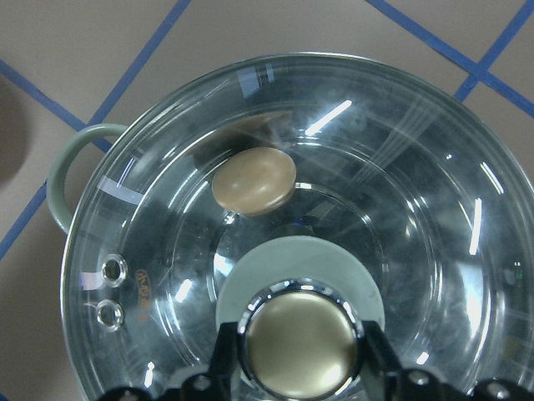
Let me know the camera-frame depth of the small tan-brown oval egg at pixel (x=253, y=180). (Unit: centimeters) 25.4 centimeters
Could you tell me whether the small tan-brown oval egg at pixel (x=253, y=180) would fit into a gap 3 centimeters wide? no
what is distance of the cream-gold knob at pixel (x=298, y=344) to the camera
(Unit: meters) 0.130 meters
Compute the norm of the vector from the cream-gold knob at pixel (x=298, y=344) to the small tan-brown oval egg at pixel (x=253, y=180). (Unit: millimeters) 140 millimeters
